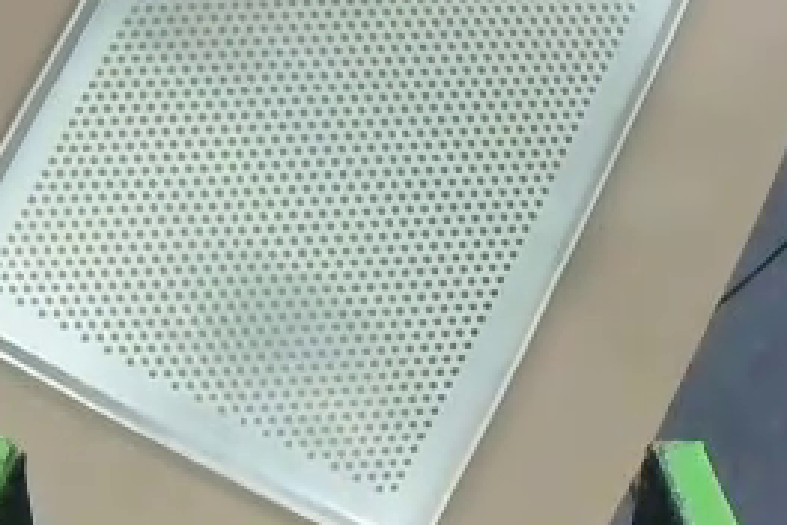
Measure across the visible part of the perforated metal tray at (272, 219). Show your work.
True size: about 30.6 cm
Edge pixels: (84, 0), (564, 254)
Size in the image = sqrt((564 - 84)^2 + (254 - 0)^2) = 543 px
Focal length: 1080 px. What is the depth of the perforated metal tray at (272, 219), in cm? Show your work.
Depth = focal length * true size / size in the image = 1080 * 30.6 / 543 = 60.9 cm
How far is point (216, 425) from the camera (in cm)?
57.7
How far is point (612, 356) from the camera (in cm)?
59.5
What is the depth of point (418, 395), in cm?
58.5
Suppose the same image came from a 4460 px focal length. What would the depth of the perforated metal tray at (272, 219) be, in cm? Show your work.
Depth = focal length * true size / size in the image = 4460 * 30.6 / 543 = 251.3 cm
